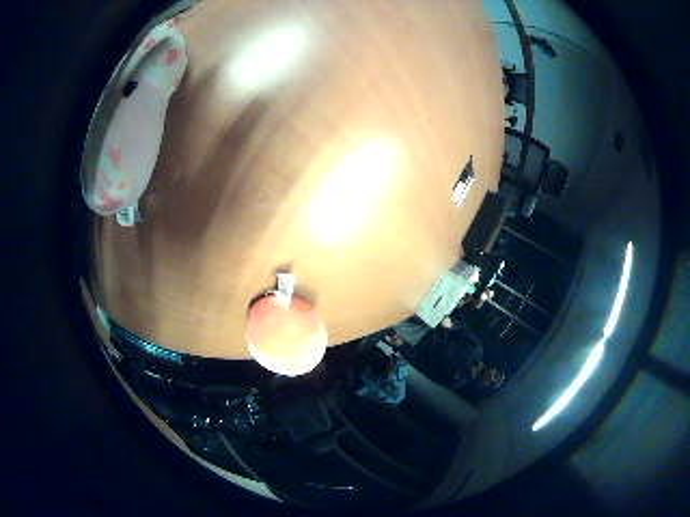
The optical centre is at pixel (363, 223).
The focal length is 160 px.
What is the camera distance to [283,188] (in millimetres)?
166

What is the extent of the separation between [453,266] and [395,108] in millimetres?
1224

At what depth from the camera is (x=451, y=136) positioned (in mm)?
337

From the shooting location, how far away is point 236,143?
0.377 ft

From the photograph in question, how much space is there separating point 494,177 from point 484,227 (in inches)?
17.30

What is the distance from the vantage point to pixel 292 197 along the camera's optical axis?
17.7cm

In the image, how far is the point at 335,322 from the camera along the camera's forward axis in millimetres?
367

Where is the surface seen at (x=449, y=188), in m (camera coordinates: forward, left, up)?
(0.446, -0.258, 0.092)

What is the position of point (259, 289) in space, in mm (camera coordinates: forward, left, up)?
(196, 151, -103)

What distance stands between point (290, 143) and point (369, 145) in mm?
109

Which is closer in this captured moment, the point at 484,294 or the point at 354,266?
the point at 354,266

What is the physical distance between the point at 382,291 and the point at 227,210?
0.45 meters

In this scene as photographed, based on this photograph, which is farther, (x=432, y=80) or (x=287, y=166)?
(x=432, y=80)

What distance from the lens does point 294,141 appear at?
0.494ft

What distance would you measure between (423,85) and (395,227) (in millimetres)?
282

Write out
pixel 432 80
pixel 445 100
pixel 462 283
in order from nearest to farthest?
pixel 432 80 → pixel 445 100 → pixel 462 283

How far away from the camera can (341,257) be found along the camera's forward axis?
276mm

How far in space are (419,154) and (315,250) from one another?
0.832 ft

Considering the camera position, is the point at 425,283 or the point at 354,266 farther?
the point at 425,283

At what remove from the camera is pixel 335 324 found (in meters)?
0.37

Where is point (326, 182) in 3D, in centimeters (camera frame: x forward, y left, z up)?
(19.7, 4.7, 4.7)

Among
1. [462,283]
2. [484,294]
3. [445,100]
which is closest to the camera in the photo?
[445,100]

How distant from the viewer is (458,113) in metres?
0.32
